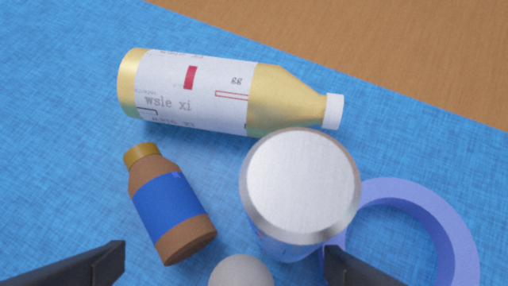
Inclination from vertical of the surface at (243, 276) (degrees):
67 deg
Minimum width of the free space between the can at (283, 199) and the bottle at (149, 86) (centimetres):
4.4cm
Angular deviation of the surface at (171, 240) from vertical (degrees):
75 deg
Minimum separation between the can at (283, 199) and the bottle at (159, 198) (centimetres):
2.6cm
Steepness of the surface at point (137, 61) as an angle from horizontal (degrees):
3 deg
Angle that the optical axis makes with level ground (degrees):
65 deg
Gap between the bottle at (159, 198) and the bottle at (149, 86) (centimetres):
2.0cm
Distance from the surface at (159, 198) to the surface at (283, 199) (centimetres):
12.6cm
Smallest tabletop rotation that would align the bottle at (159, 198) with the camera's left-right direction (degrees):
56 deg
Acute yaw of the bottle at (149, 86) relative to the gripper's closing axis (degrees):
10 deg
